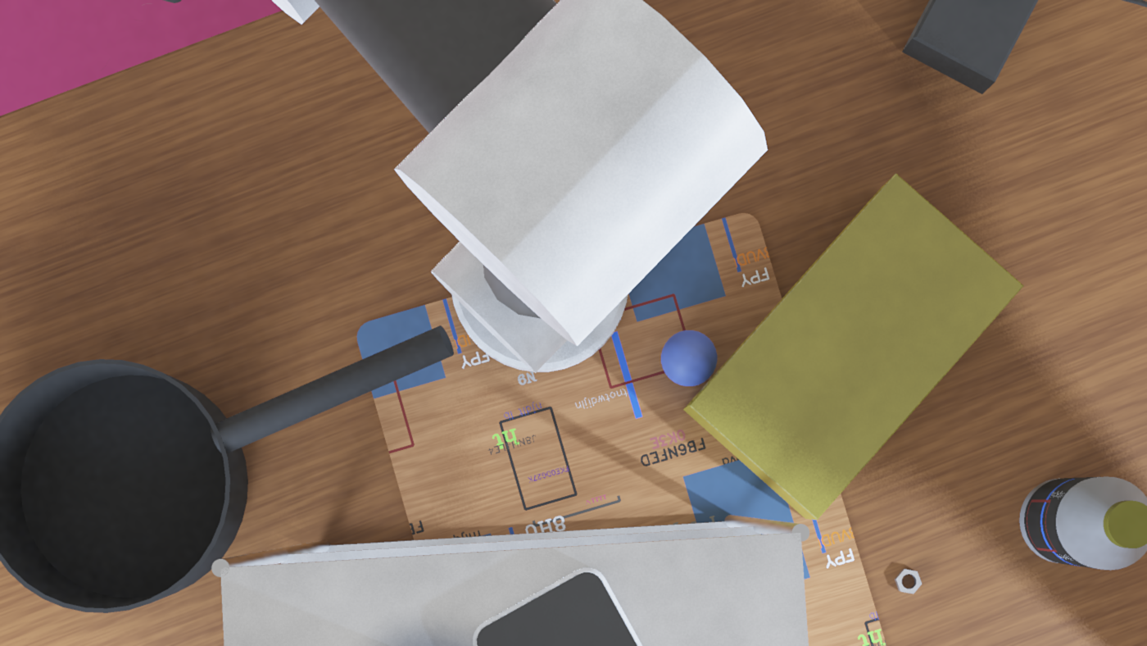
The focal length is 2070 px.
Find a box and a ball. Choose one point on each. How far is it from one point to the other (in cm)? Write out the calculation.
Box: at (853, 348), depth ≈ 141.9 cm
Ball: at (689, 358), depth ≈ 145.0 cm
Difference in the image plane ≈ 11.1 cm
Depth difference = 145.0 - 141.9 = 3.1 cm
Distance = √(difference in the image plane² + depth difference²) = √(11.1² + 3.1²) = 11.5 cm
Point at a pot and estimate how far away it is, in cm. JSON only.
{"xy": [145, 473], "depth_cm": 148.0}
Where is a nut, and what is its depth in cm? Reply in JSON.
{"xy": [916, 581], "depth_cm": 147.1}
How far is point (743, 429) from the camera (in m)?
1.414
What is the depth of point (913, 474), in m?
1.486
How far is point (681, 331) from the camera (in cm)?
146.9
